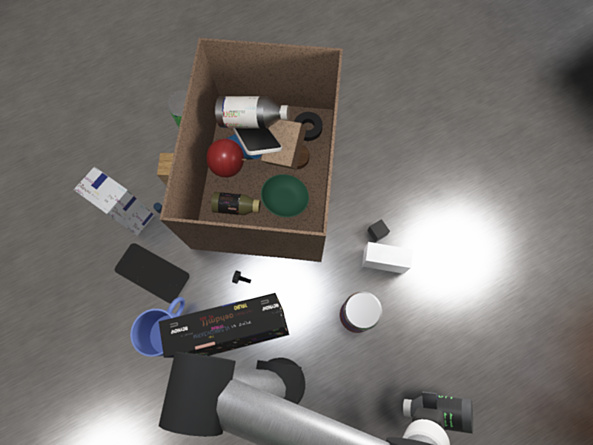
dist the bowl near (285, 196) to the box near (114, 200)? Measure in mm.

about 368 millimeters

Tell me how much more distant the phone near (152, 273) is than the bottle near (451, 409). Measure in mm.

about 194 millimeters

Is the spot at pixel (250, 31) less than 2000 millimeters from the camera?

yes

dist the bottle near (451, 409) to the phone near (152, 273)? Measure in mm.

about 666 millimeters

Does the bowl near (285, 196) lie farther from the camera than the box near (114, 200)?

yes

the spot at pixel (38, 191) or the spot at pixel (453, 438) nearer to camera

the spot at pixel (453, 438)

